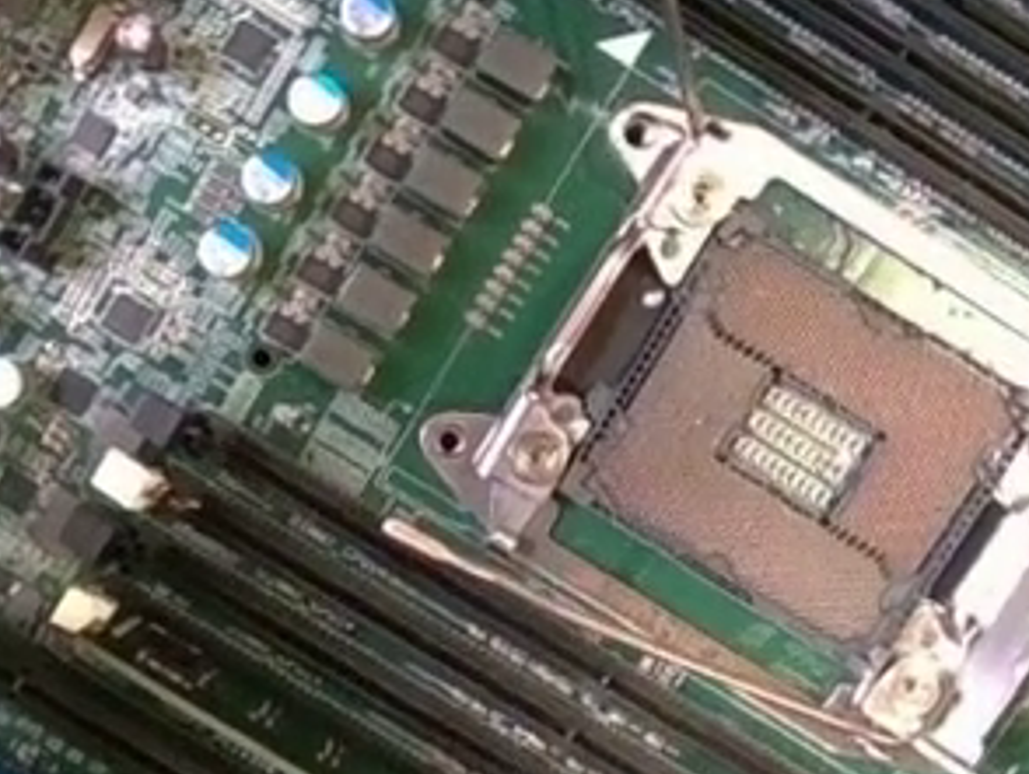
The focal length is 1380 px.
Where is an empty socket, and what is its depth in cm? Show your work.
Position in the image: (799, 453)
Edge pixels: (646, 351), (957, 540)
Apparent span = sqrt((957 - 646)^2 + (540 - 351)^2) = 364 px
Real span ≈ 5.7 cm
Distance = focal length * real span / apparent span = 1380 * 5.7 / 364 = 21.6 cm
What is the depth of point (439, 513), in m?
0.220
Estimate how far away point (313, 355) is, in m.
0.212
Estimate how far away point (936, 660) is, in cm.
21.5
